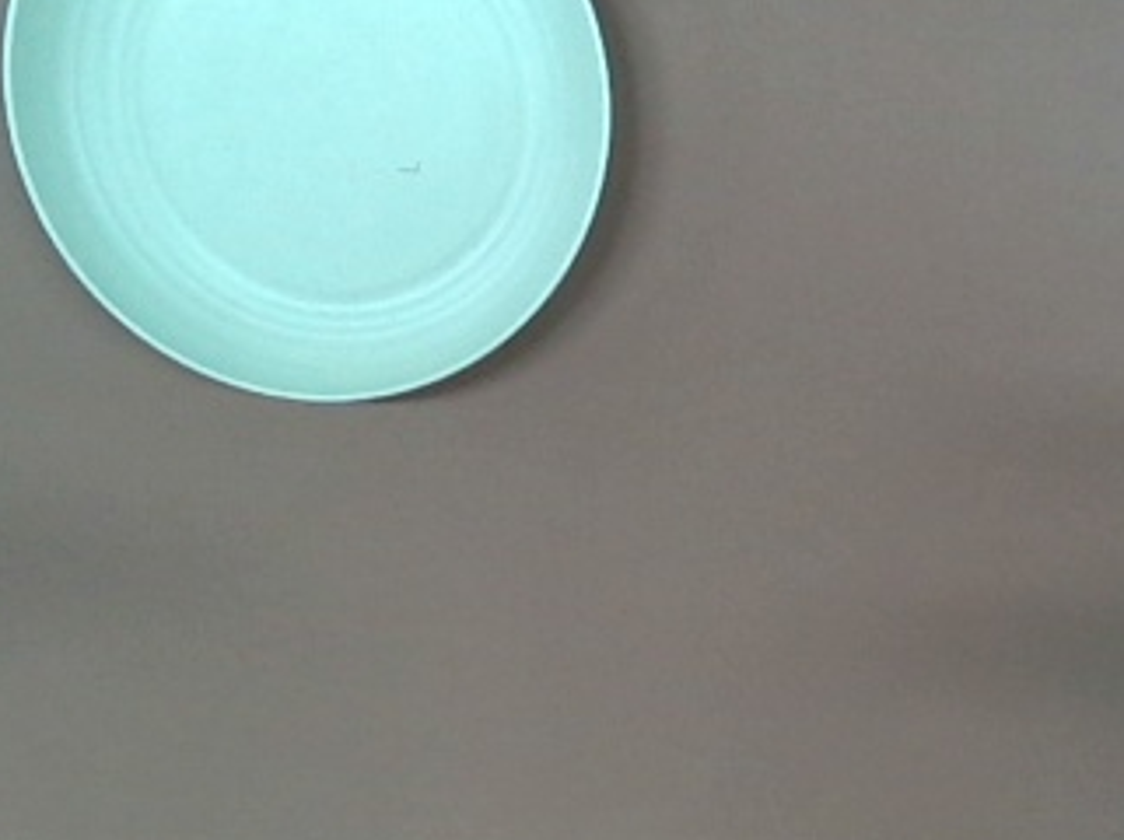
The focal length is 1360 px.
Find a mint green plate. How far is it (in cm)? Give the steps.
Location: (313, 106)
Edge pixels: (5, 91), (607, 91)
Size in pixels = 607 − 5 = 602 px
Actual size ≈ 22.7 cm
Depth = focal length × actual size / size in pixels = 1360 × 22.7 / 602 = 51.3 cm
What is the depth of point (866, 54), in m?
0.53
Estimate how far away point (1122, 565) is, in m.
0.58
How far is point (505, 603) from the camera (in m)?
0.58
